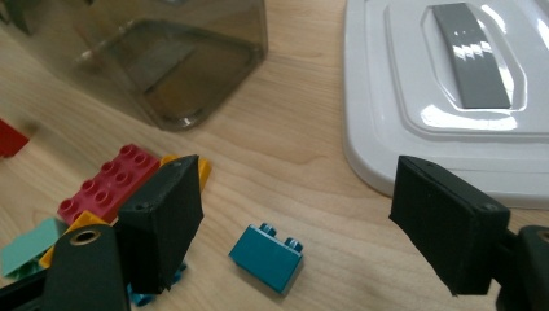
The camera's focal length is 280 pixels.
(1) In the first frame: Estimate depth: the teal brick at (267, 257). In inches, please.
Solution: approx. 5.2 inches
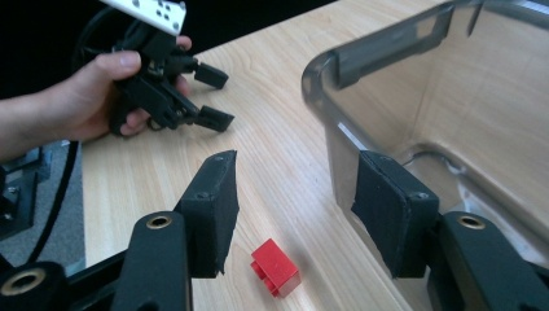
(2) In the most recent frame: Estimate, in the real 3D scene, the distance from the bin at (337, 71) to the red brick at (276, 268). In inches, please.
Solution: approx. 5.5 inches
